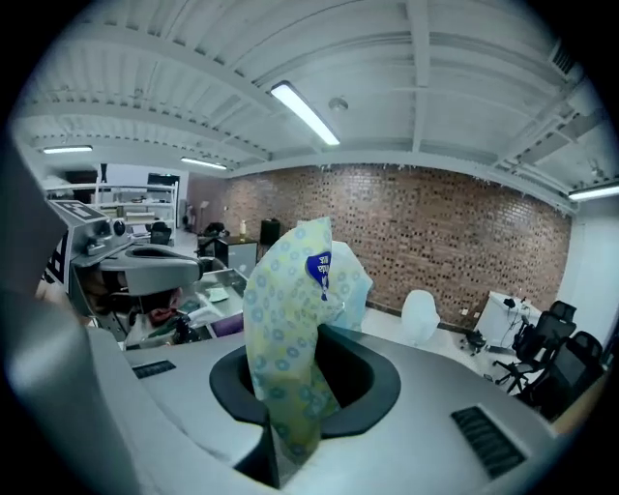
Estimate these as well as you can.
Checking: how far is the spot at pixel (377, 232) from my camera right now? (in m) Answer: I'd estimate 3.014 m.
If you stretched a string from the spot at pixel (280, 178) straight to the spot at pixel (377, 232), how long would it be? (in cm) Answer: Best guess: 326.3 cm.
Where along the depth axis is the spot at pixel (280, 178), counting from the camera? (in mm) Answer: Its depth is about 4289 mm.
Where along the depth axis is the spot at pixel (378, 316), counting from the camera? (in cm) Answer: Estimated at 293.0 cm.
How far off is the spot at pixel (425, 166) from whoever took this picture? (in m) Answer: I'd say 2.242 m.
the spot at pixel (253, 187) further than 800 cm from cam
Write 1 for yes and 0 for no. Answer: 0
